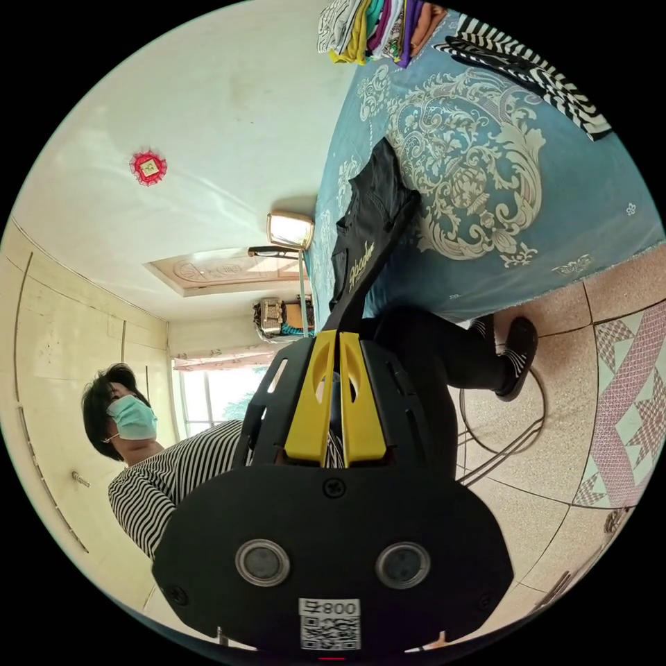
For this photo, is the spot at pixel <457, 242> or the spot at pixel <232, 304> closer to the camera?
The spot at pixel <457, 242>.
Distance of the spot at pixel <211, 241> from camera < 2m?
Yes.
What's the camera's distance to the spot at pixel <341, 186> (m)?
0.67m.
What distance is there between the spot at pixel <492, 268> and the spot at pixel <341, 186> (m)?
0.74m.
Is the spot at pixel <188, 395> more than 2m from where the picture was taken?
Yes.
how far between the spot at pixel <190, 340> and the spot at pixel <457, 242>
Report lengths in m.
4.13m.
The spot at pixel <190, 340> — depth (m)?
3.11m.
